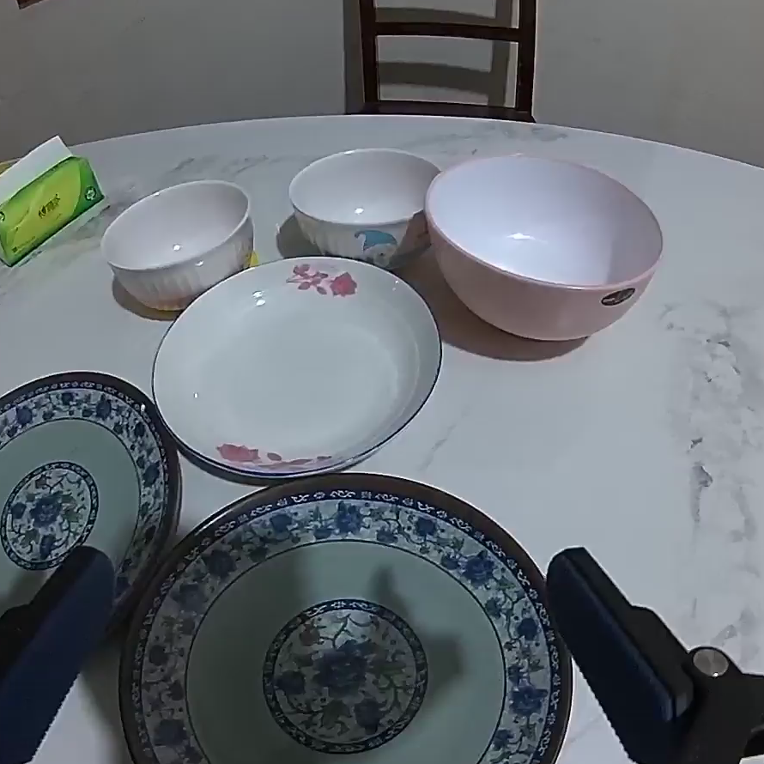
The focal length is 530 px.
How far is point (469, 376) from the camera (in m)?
0.319
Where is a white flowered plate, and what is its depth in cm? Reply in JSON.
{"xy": [301, 363], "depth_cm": 34.0}
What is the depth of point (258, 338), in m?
0.360
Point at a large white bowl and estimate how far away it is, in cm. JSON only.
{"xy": [187, 235], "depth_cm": 41.5}
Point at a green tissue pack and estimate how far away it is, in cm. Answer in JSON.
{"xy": [39, 193], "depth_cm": 46.9}
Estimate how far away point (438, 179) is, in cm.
31.4
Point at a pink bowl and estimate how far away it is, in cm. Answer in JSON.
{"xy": [544, 247], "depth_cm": 36.1}
